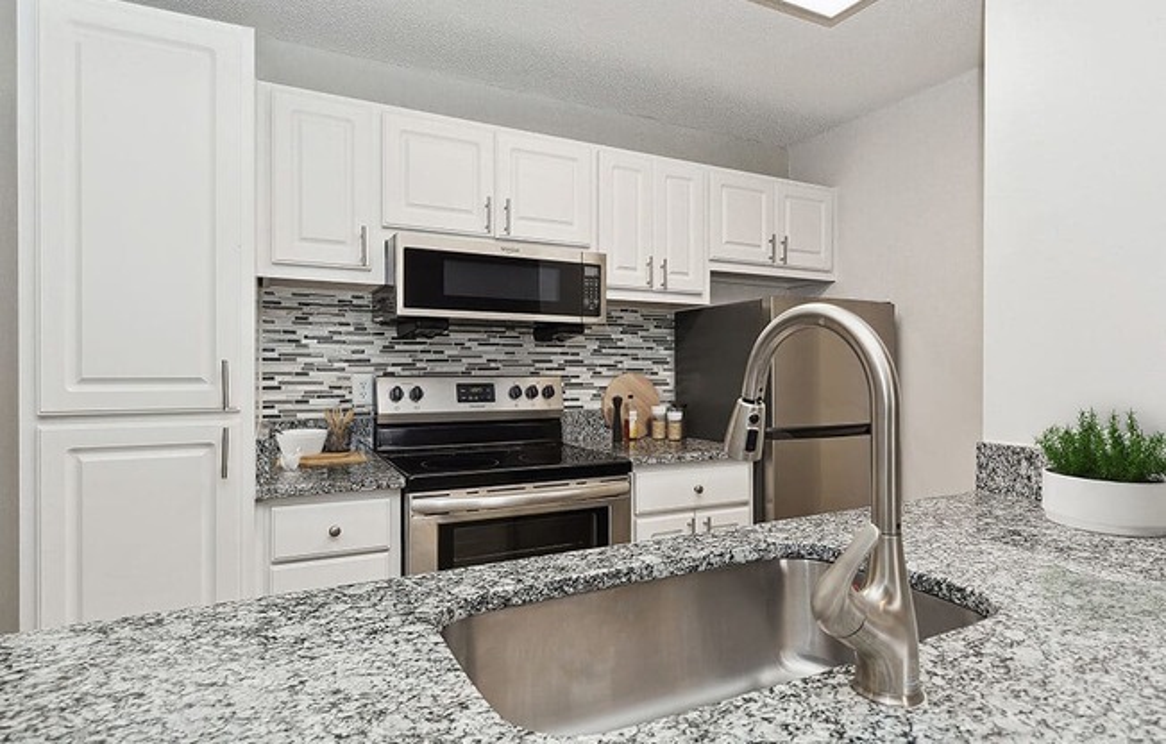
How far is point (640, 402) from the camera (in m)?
3.293
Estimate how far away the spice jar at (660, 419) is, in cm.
321.1
